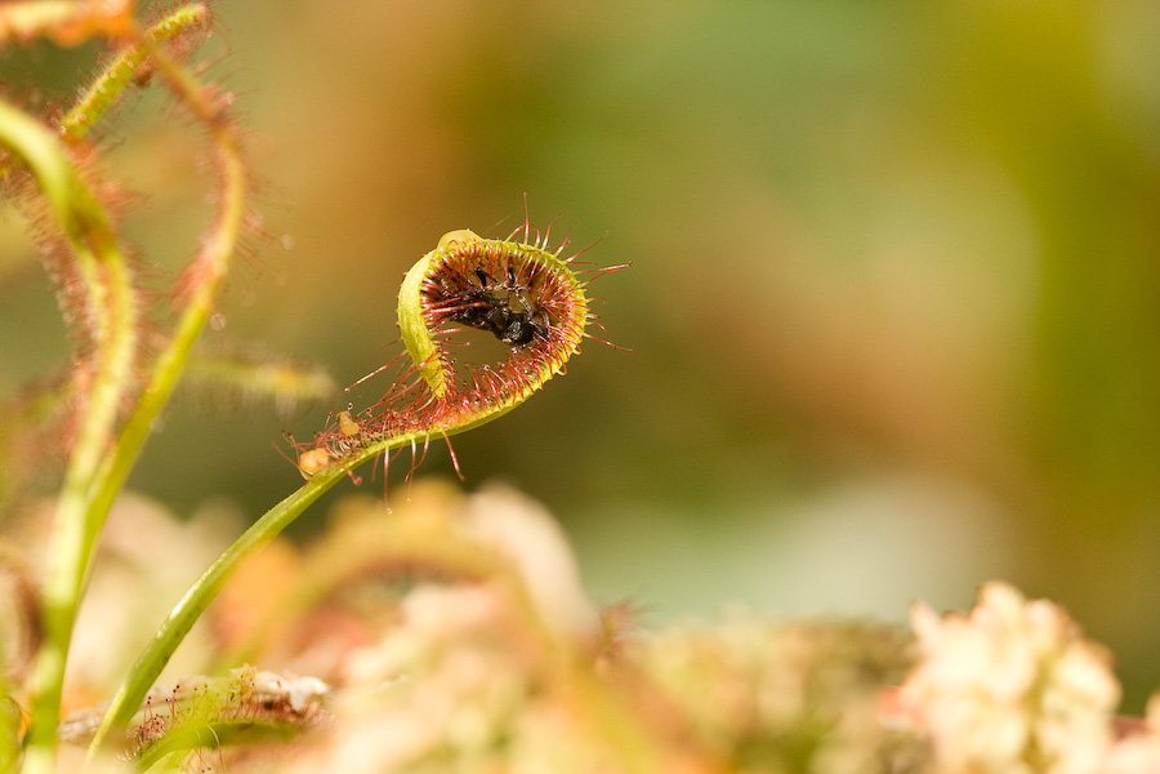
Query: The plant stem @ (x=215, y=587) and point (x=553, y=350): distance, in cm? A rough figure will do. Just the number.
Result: 2
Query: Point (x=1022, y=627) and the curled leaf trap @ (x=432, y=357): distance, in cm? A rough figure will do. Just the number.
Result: 4
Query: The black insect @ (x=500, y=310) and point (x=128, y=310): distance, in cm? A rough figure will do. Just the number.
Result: 2
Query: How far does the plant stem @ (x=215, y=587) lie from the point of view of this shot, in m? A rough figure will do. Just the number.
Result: 0.07
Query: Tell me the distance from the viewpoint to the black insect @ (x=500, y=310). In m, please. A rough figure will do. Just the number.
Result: 0.07
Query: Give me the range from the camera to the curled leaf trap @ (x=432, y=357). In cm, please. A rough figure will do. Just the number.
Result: 7
